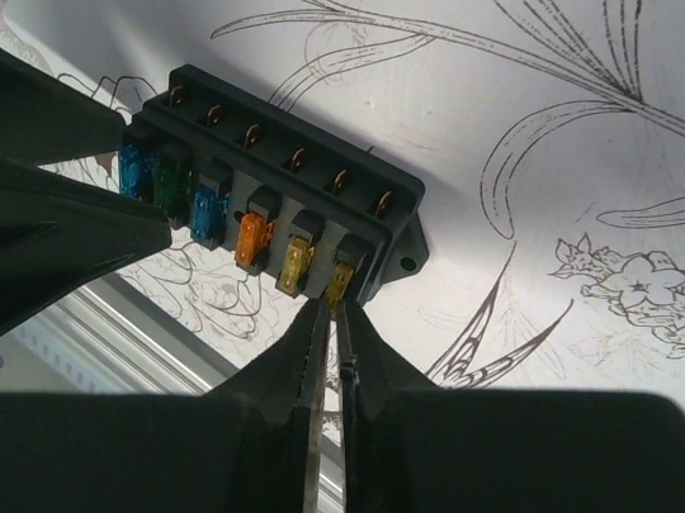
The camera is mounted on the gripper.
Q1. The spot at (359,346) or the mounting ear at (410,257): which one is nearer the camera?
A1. The spot at (359,346)

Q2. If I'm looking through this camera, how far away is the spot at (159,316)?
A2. ~284 mm

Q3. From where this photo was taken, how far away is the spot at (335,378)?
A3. ~232 mm

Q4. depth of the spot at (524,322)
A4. ~167 mm

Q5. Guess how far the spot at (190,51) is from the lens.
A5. ~166 mm

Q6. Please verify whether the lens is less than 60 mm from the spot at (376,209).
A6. No

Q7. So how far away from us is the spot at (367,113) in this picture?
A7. ~150 mm

